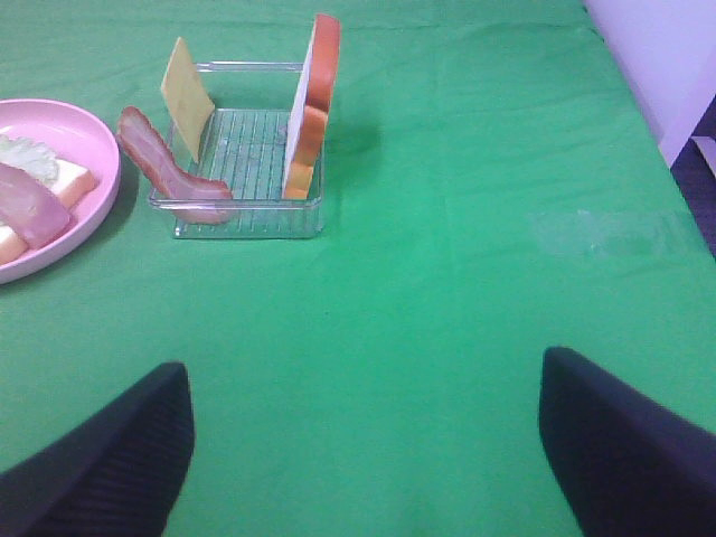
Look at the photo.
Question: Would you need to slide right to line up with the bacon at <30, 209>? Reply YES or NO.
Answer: NO.

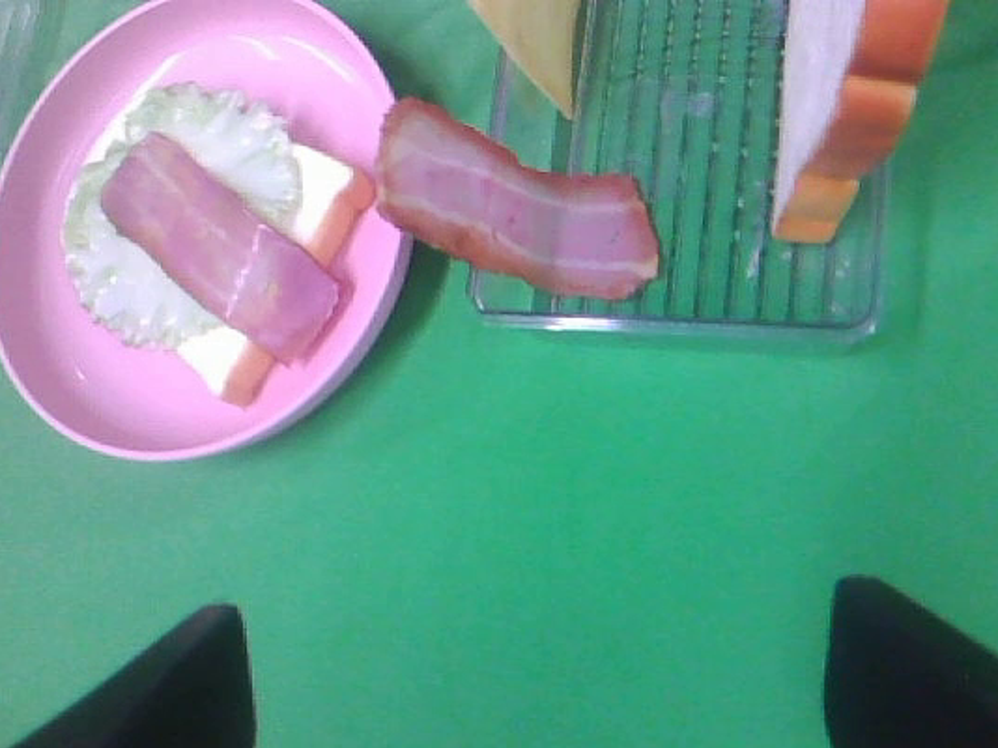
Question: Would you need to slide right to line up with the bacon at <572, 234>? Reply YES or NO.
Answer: YES.

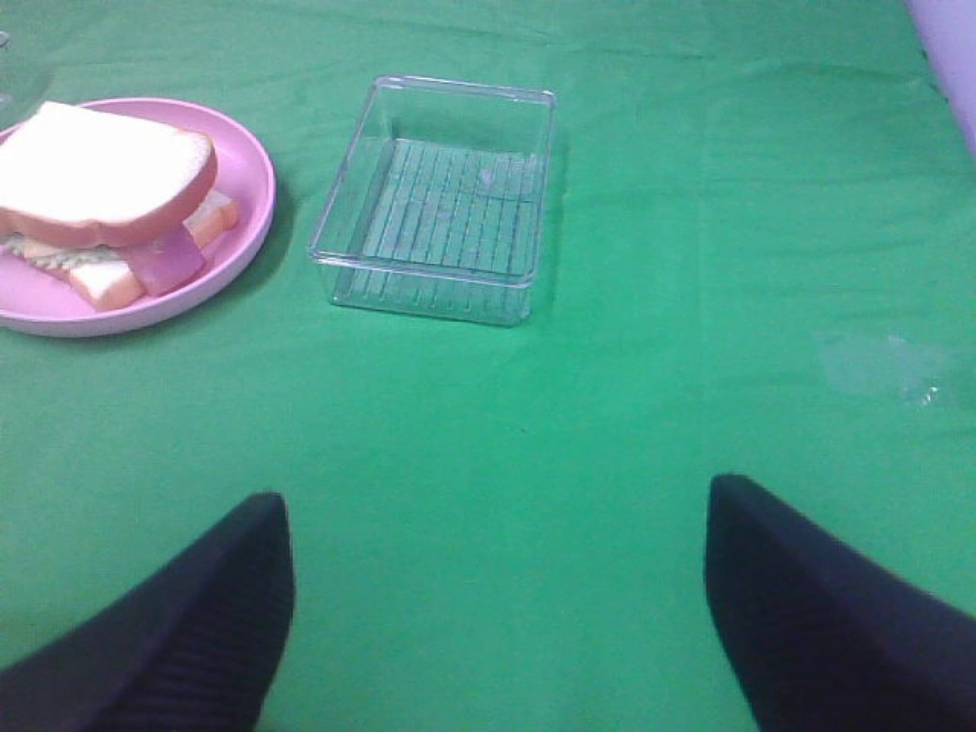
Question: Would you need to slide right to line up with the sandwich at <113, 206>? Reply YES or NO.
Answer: NO.

